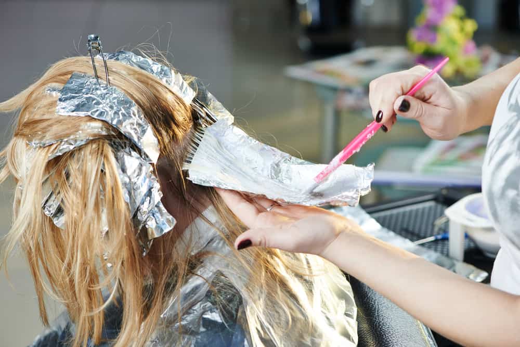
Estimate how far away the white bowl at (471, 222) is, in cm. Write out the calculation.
Opposite edges: (480, 192), (487, 254)
Physical span ≈ 11.8 cm
Span in pixels = sqrt((487 - 480)^2 + (254 - 192)^2) = 62 px
Focal length ≈ 550 px
Distance from the camera = focal length * physical span / span in pixels = 550 * 11.8 / 62 = 104.7 cm
